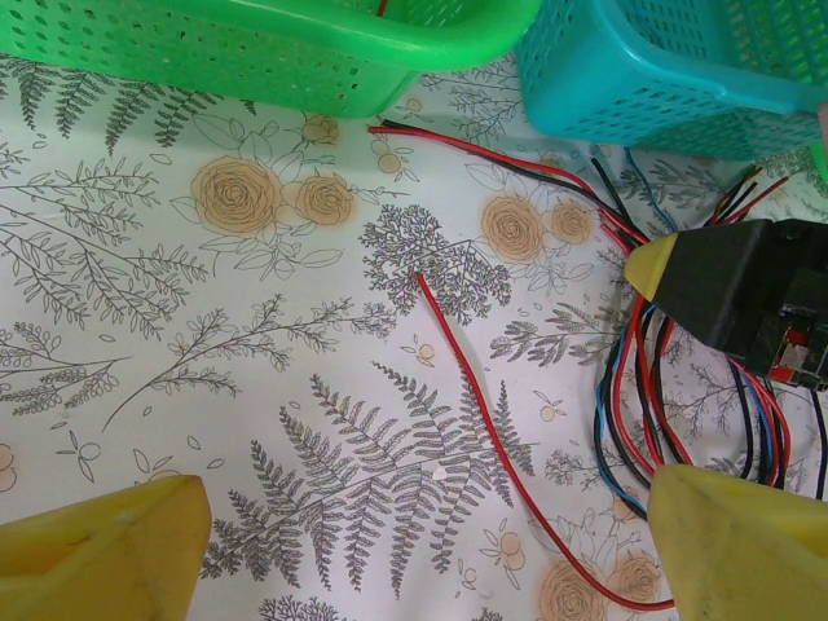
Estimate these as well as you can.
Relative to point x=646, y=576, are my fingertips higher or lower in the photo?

higher

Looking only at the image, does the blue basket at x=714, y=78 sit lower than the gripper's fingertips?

no

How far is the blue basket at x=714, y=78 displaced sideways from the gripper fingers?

right 12.3 cm

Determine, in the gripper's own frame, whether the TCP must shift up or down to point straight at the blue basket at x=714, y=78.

up

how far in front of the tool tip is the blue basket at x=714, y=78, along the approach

roughly 16.5 cm

